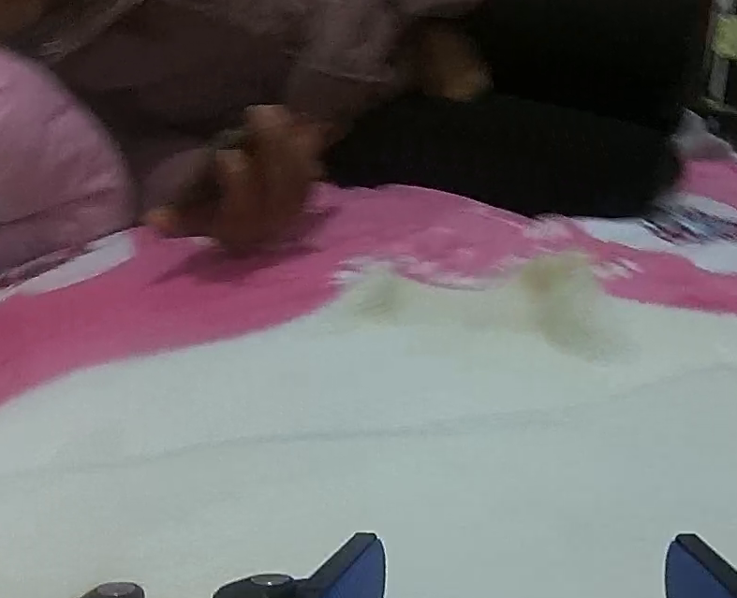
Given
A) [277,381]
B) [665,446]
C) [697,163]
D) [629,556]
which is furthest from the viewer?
[697,163]

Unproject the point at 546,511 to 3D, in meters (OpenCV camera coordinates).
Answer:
(0.060, 0.073, 0.225)

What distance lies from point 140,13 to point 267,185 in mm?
236

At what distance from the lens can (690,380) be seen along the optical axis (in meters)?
0.291

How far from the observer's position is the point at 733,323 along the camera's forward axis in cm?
33.9

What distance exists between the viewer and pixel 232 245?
1.545 ft

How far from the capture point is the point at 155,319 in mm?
404

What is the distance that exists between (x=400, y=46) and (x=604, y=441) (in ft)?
1.708

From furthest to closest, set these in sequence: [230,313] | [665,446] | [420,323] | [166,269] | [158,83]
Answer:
[158,83], [166,269], [230,313], [420,323], [665,446]

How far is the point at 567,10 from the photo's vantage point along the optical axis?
592 millimetres

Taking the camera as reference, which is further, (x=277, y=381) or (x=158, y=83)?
(x=158, y=83)

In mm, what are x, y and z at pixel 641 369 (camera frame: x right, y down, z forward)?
(125, 32, 305)

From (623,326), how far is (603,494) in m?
0.124

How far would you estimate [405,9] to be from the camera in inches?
25.30

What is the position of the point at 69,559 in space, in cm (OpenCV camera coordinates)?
(-10.0, 7.8, 20.0)

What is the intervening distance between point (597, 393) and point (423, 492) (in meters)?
0.102

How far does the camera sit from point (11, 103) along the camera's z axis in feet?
1.556

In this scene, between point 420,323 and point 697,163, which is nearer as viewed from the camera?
point 420,323

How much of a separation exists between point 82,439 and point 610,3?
1.825 ft

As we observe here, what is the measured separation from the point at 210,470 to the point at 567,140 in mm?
471

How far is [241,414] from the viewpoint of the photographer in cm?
28.2

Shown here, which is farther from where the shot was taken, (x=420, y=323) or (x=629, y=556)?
(x=420, y=323)

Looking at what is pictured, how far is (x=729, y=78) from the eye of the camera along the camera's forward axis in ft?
9.254
